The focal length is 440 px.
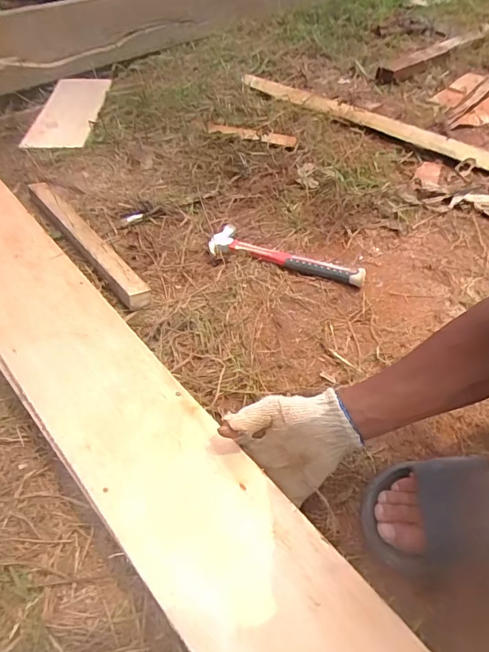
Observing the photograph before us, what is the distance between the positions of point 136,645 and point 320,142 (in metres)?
0.981

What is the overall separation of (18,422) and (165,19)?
111.1cm

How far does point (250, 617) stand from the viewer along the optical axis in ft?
1.229

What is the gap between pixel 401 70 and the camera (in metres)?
1.269

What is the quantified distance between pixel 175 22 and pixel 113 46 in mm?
207

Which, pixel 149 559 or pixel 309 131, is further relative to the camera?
pixel 309 131

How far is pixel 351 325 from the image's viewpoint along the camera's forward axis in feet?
2.126

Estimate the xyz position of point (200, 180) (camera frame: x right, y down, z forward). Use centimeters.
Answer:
(-9.0, -29.3, 88.6)

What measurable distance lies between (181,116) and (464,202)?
0.658 meters

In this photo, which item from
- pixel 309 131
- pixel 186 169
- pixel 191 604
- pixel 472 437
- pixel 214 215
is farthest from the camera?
pixel 309 131

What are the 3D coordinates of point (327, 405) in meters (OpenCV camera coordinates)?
(0.088, 0.084, 0.464)

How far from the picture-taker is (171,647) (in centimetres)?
41.7

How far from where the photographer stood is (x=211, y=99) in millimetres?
1068

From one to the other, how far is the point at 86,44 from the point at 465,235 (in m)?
0.953

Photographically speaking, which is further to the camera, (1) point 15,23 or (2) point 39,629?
(1) point 15,23

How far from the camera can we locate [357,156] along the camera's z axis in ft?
3.333

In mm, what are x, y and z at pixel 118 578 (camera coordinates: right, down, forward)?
(-130, 260, 451)

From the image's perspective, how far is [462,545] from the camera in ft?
1.484

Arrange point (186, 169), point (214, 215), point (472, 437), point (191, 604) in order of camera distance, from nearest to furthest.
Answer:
point (191, 604), point (472, 437), point (214, 215), point (186, 169)

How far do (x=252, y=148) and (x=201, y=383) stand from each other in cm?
61.6

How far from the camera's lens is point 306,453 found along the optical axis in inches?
17.91

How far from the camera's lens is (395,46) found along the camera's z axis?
1.410 m
